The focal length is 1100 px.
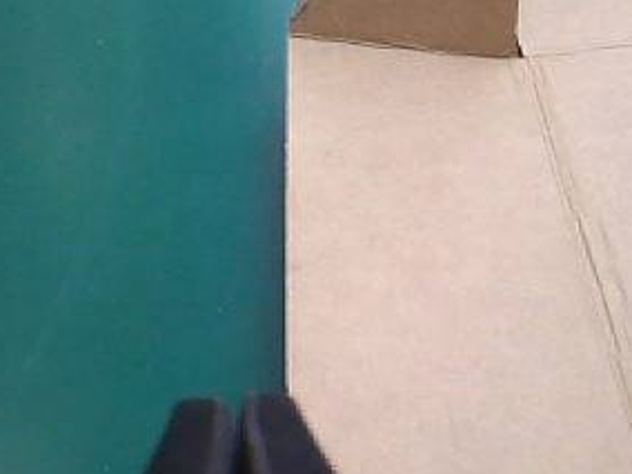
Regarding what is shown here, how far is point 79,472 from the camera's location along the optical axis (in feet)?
1.10

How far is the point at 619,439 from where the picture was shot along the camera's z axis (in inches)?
12.90

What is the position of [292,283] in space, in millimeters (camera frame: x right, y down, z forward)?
(-8, 16, 375)

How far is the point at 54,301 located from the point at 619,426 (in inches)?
7.59

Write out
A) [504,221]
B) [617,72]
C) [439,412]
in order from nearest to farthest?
1. [439,412]
2. [504,221]
3. [617,72]

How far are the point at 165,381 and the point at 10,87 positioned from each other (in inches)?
7.93

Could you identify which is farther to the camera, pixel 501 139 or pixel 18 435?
pixel 501 139

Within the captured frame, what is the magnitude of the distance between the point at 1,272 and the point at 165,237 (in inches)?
2.47

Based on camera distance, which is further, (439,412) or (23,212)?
(23,212)

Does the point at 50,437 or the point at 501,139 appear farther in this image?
the point at 501,139

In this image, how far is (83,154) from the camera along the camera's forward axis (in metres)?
0.45

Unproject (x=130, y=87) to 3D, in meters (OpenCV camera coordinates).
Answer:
(-0.083, -0.067, 0.485)

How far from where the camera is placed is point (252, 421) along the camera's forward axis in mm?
109

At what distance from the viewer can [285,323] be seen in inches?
14.57

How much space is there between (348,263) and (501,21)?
0.14 metres

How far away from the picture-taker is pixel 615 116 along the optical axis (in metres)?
0.43

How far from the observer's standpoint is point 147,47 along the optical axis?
508 mm

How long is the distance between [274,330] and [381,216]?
0.201 feet

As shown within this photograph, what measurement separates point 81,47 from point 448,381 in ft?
0.87

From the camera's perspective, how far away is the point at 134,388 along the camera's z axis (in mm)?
356

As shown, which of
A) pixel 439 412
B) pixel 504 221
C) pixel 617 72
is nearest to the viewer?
pixel 439 412

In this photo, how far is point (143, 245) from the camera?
15.99 inches

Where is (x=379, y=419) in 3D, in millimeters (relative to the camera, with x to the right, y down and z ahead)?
(19, 54, 334)
